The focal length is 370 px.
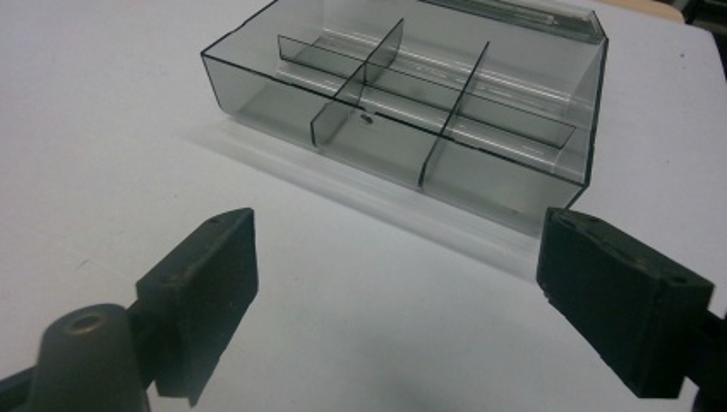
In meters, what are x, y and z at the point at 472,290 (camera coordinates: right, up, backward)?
(0.046, -0.036, -0.158)

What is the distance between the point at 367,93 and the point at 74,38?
225 mm

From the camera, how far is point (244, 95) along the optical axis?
0.188m

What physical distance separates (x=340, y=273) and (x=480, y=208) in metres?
0.073

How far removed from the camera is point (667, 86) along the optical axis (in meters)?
0.257

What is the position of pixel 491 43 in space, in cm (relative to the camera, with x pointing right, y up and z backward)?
(8.2, 10.3, -23.8)

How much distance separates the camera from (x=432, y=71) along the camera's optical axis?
0.831ft

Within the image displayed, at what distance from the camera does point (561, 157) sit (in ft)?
0.637

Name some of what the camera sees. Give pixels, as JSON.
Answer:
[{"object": "smoky clear compartment box", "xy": [506, 184]}]

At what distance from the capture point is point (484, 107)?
0.204 metres

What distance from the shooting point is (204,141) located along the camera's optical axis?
20.8cm

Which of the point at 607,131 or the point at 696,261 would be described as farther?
the point at 607,131

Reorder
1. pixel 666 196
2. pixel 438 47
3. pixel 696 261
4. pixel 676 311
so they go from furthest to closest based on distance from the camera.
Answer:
pixel 438 47 → pixel 666 196 → pixel 696 261 → pixel 676 311

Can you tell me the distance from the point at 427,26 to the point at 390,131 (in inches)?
4.96

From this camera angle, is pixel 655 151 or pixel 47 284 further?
pixel 655 151

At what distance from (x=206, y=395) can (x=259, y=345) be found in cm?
2.3

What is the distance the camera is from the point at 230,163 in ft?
0.648

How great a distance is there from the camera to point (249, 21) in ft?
0.658
